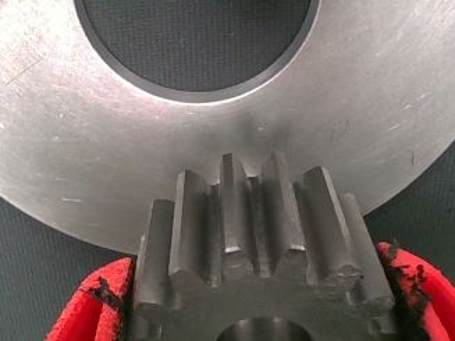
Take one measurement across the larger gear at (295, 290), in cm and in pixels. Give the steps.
True size ≈ 3.6 cm
Opposite edges: (135, 295), (388, 288)
Size in pixels = √((388 - 135)² + (295 - 288)²) = 253 px
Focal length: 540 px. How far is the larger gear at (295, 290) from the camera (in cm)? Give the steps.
Distance = focal length × true size / size in pixels = 540 × 3.6 / 253 = 7.7 cm
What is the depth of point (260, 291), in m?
0.075
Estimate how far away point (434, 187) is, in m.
0.138
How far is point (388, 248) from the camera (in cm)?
8.4
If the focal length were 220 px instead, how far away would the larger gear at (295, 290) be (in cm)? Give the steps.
Distance = focal length × true size / size in pixels = 220 × 3.6 / 253 = 3.1 cm
